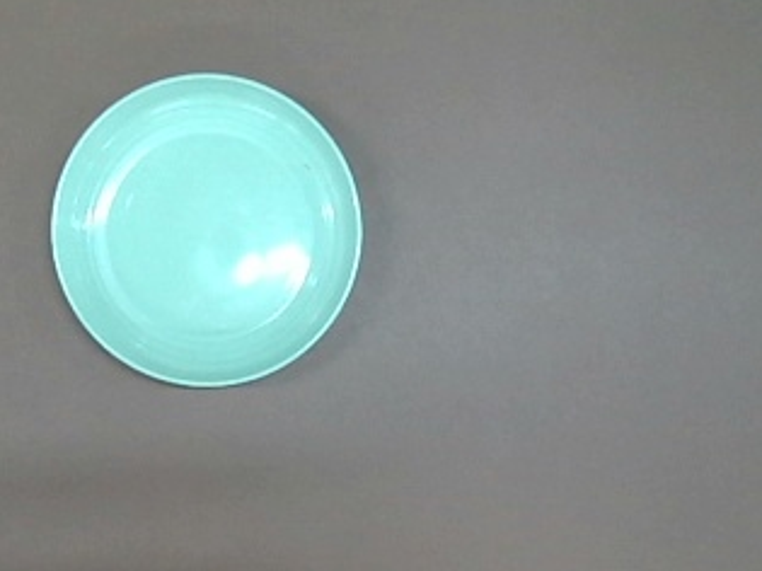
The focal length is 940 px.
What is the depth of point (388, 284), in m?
0.625
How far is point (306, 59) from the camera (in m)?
0.616
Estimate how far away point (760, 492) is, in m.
0.635
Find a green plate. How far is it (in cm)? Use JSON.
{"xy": [204, 206], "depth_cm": 61.5}
